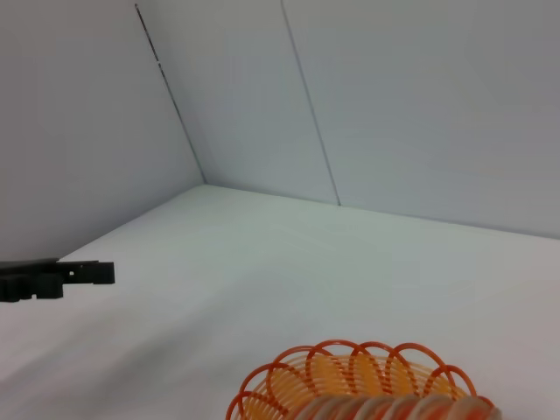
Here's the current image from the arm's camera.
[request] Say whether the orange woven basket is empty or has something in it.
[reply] The basket has something in it.
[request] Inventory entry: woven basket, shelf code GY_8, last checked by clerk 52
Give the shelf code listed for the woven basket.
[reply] GY_8
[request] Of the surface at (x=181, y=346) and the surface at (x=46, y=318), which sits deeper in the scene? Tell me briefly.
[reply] It would be the surface at (x=46, y=318).
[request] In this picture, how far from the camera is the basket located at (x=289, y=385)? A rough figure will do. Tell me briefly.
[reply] Maybe 392 mm.
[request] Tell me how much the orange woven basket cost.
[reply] I can't tell what the basket cost from the photo.
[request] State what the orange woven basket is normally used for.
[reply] It is normally used for holding or serving things such as food.
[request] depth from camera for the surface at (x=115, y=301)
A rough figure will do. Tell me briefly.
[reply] The surface at (x=115, y=301) sits about 665 mm away.
